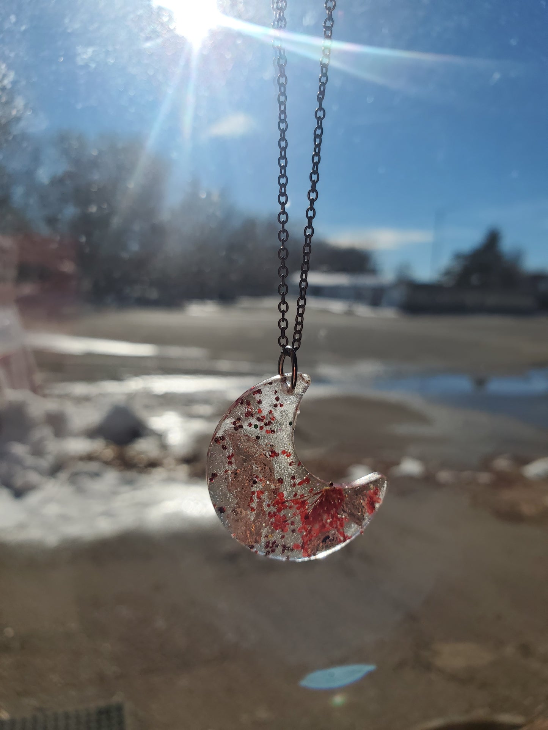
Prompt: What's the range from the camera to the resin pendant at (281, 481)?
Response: 10.4 centimeters

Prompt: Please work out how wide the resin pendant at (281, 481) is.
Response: 2.6 centimeters

